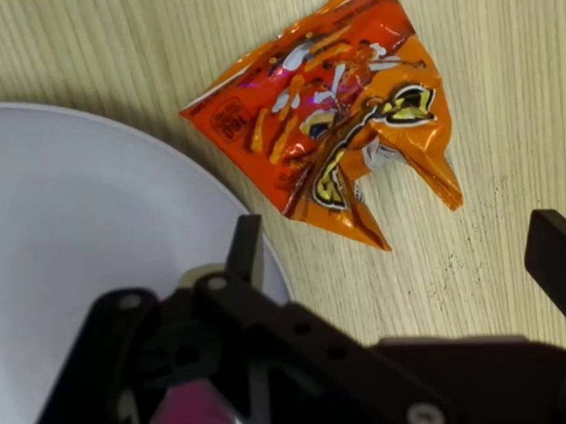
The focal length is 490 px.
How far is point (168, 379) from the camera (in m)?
0.105
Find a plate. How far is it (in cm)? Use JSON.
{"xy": [38, 209], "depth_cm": 23.5}
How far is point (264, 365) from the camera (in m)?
0.093
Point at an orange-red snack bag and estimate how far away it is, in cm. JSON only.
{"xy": [326, 104], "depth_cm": 20.2}
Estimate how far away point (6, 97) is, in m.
0.227
